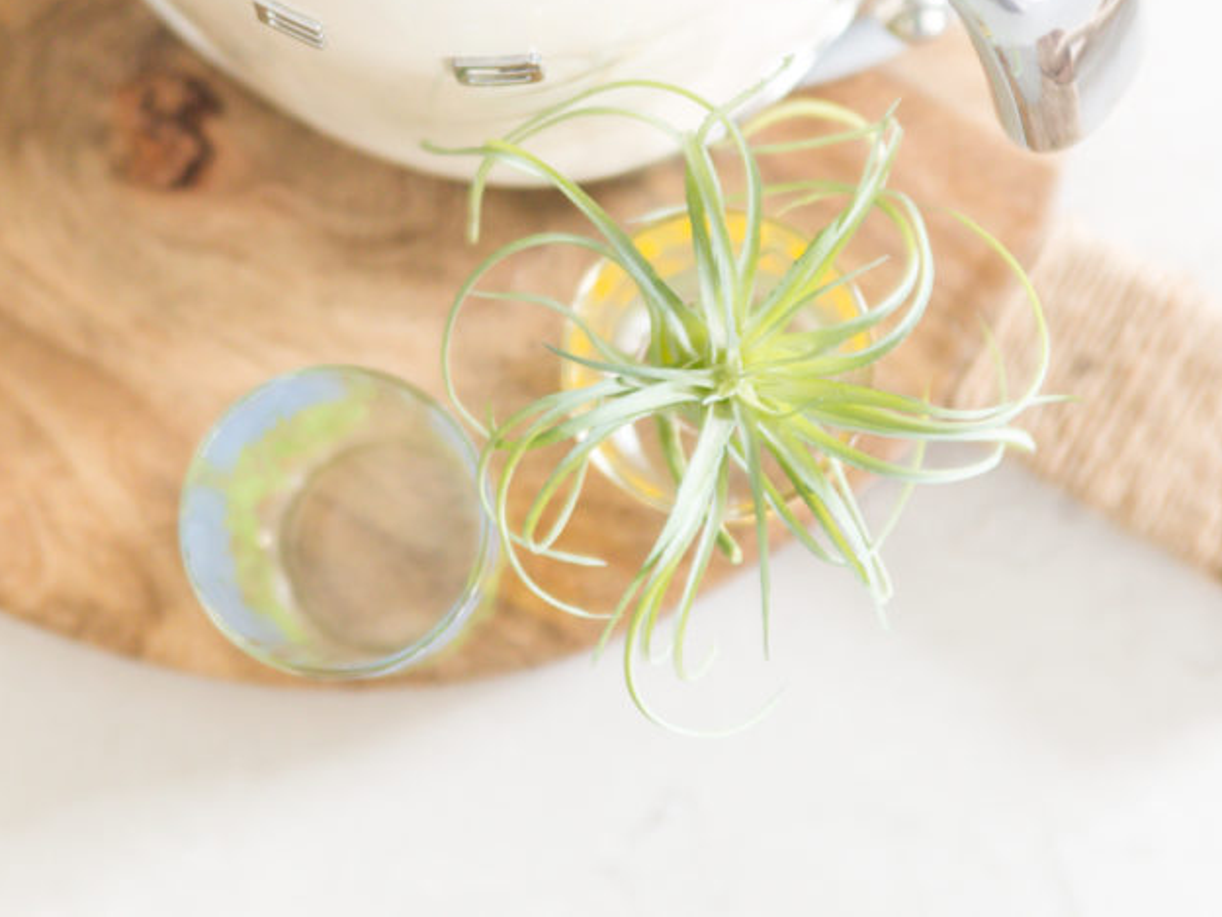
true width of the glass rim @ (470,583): 0.057m
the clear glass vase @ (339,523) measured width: 0.060m
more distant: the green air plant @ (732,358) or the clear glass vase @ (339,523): the clear glass vase
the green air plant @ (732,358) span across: 0.101m
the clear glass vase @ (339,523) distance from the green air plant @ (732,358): 0.115m
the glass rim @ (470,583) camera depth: 0.433m
